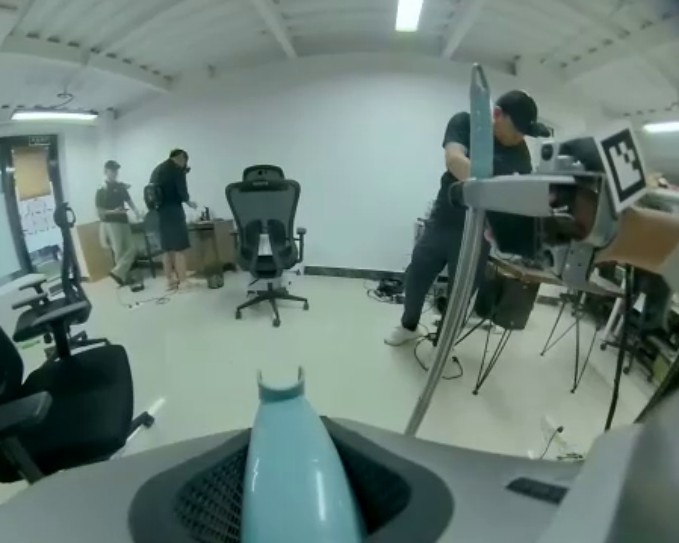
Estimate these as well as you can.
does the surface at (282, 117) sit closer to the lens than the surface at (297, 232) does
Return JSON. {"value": false}
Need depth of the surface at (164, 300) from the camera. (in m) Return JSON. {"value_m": 2.00}
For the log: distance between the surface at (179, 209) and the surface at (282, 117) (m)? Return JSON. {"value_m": 1.63}
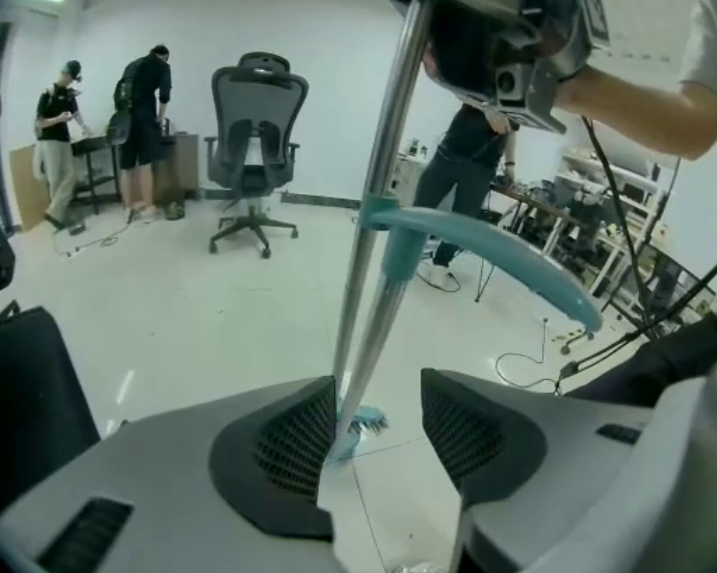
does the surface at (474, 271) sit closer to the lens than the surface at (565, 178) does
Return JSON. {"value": true}
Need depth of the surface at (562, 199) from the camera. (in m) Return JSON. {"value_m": 2.45}
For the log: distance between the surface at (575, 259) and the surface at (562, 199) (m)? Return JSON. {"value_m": 1.19}
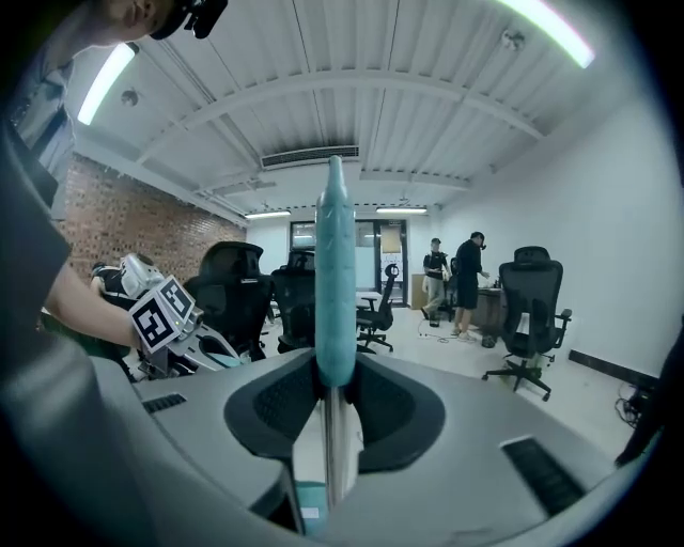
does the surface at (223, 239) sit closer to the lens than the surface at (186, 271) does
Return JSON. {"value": false}
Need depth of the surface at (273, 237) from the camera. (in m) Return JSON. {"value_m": 4.64}
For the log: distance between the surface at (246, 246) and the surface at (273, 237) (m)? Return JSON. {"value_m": 4.36}
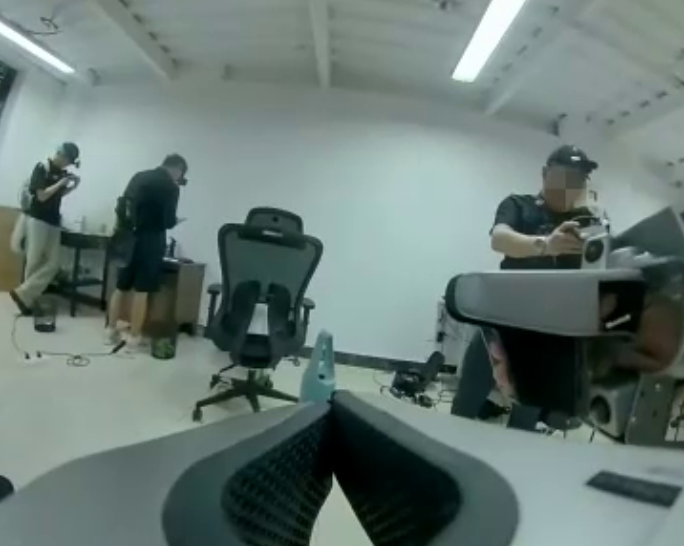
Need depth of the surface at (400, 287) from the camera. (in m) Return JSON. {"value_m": 2.72}
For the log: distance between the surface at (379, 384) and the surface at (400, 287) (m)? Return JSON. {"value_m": 0.92}
